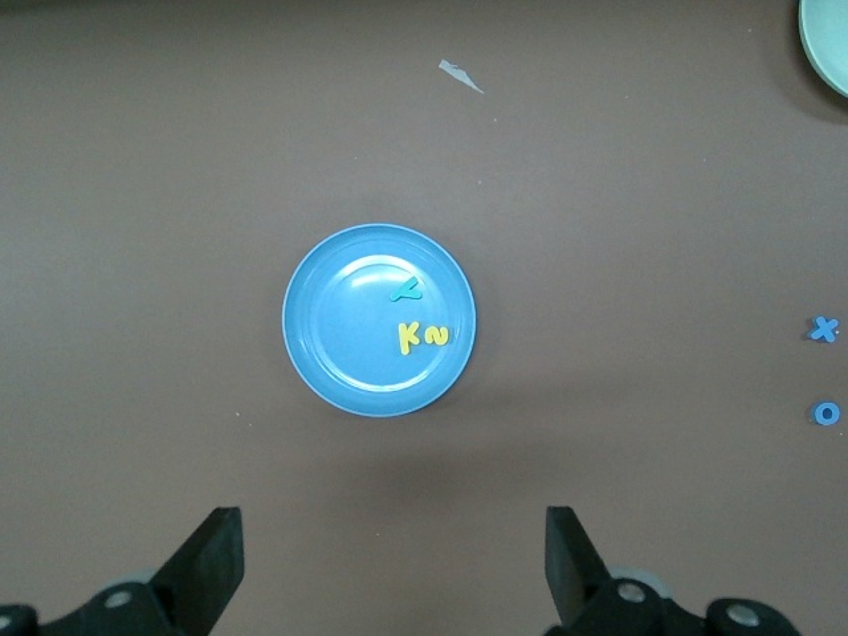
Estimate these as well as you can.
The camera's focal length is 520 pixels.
* **side shift to align with the blue plate located at (334, 335):** left: 0.089 m
* **axial distance tip to the blue plate located at (334, 335):** 0.379 m
* **Gripper-view vertical move to the blue plate located at (334, 335):** up
